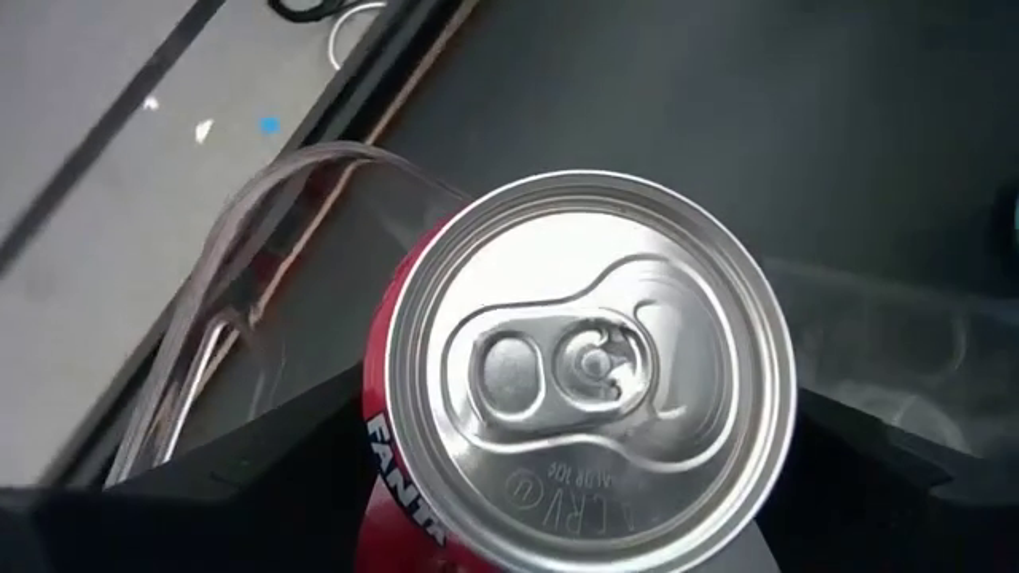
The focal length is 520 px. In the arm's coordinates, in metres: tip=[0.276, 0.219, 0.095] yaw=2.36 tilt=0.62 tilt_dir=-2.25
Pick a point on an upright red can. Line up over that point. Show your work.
Upright red can: at (581, 382)
Where the gripper would land: (561, 382)
Error right in the picture ≈ 0.002 m
Error up in the picture ≈ -0.005 m
Picture right, in the arm's axes = (cos(yaw), sin(yaw)) = (cos(2.36), sin(2.36)) = (-0.710, 0.704)
Picture up, in the arm's axes = (-sin(yaw), cos(yaw)) = (-0.704, -0.710)
Move = error right × picture right + error up × picture up = 0.002 × (-0.710, 0.704) + (-0.005) × (-0.704, -0.710) = (0.002, 0.005) m
Goal = tip + move = (0.276, 0.219) + (0.002, 0.005) = (0.278, 0.224) m
Length of the move = √(0.002² + 0.005²) = 0.005 m
Lined up already (within 0.02 m)? 0.005 < 0.02, so yes
